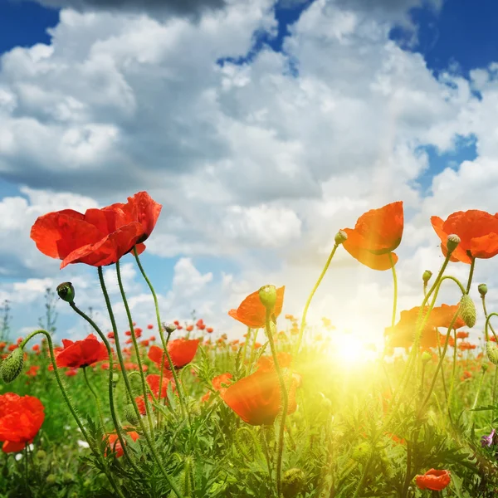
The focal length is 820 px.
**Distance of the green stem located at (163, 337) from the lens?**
53.7 cm.

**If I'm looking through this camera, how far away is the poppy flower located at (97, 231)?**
48.8 cm.

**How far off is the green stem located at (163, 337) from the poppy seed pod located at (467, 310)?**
19.6 cm.

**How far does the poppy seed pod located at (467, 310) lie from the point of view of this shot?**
51.1 cm.

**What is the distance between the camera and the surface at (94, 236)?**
48.6 cm.

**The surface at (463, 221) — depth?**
54.7 cm.

